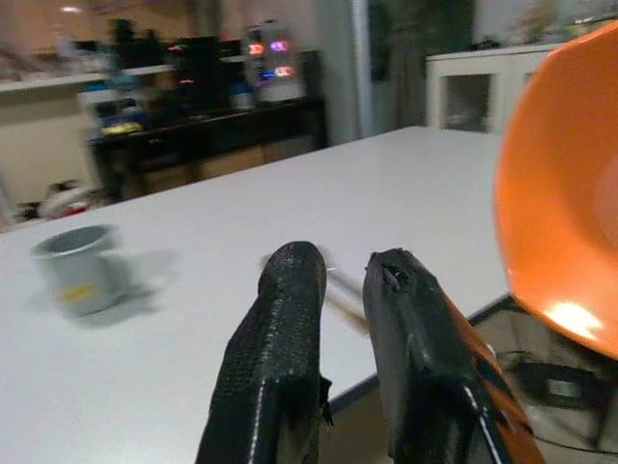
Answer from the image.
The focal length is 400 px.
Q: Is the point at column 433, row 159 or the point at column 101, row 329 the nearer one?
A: Between the point at column 433, row 159 and the point at column 101, row 329, the lens is nearest to the point at column 101, row 329.
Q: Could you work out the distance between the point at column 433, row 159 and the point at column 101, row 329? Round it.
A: Straight-line distance, the point at column 433, row 159 to the point at column 101, row 329: 67 cm.
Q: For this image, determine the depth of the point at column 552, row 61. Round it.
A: In this image, the depth of the point at column 552, row 61 is roughly 21 cm.
